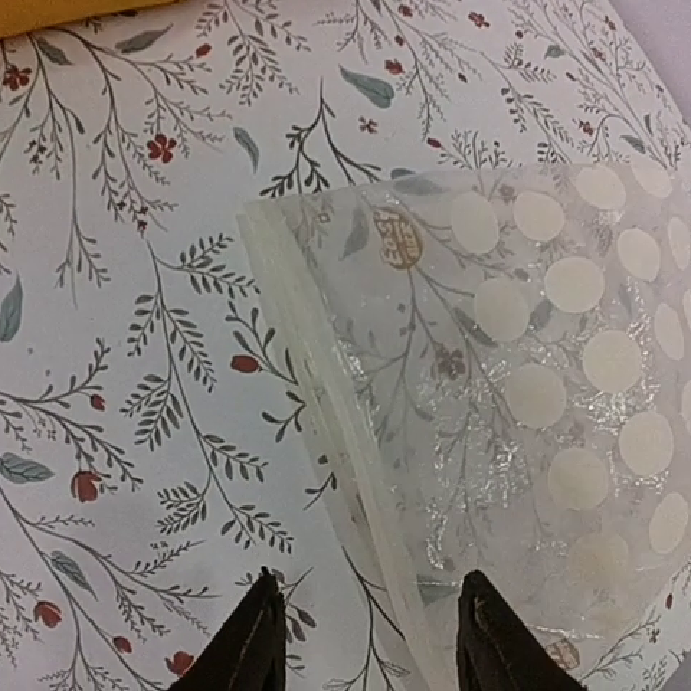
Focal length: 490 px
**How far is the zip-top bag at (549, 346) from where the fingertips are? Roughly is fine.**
roughly 19 centimetres

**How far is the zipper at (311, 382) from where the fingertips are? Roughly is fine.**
roughly 11 centimetres

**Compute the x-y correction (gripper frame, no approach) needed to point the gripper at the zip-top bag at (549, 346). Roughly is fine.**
right 10 centimetres and down 2 centimetres

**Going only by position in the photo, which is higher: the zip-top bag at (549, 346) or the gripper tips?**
the zip-top bag at (549, 346)

